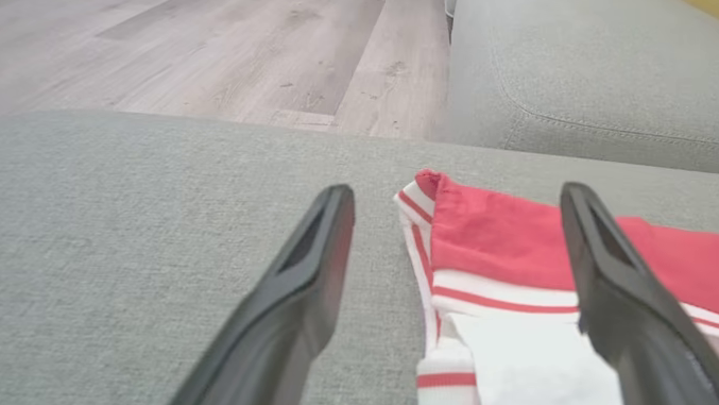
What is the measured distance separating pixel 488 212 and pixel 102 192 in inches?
7.82

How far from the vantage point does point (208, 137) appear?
1.170ft

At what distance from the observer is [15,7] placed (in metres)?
1.681

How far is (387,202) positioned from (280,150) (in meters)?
0.092

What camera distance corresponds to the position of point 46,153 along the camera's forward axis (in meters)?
0.331

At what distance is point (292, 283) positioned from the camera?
0.273 feet

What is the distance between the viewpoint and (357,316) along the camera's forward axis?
212 mm

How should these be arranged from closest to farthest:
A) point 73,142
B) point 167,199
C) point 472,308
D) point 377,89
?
point 472,308, point 167,199, point 73,142, point 377,89

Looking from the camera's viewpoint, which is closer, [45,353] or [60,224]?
[45,353]

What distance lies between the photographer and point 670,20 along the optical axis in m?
0.800

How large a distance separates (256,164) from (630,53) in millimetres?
522

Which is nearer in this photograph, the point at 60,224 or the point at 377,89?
the point at 60,224

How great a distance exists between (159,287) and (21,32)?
5.239ft

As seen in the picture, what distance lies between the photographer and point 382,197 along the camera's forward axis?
0.290 m

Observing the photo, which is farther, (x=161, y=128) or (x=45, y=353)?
(x=161, y=128)

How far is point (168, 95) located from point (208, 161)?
3.333 ft

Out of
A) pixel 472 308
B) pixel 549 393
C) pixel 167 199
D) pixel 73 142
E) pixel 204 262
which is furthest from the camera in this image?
pixel 73 142

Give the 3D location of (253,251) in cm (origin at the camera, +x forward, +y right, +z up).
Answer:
(24.7, -4.6, -2.1)

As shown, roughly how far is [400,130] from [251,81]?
0.427 m

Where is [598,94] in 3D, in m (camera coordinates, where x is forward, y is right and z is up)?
(0.527, 0.259, 0.118)

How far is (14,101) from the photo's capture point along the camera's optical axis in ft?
3.840

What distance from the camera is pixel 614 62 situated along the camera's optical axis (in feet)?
1.909

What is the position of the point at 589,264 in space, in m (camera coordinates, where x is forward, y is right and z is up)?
(0.081, 0.037, -0.010)
